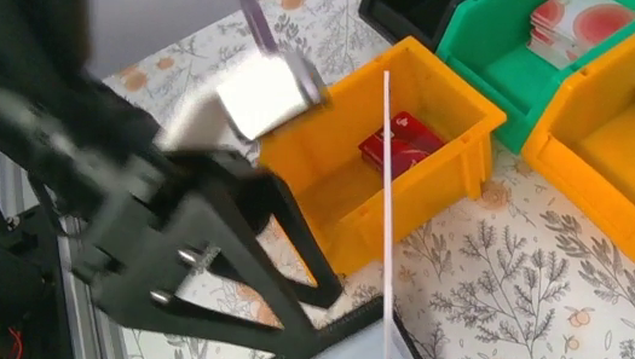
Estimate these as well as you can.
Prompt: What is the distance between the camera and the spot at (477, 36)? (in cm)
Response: 45.2 cm

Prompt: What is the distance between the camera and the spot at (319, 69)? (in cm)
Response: 55.5 cm

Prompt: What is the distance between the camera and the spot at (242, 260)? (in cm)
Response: 20.9 cm

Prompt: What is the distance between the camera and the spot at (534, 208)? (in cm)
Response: 39.3 cm

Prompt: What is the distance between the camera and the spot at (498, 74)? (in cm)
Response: 47.5 cm

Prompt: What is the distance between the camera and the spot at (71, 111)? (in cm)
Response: 24.4 cm

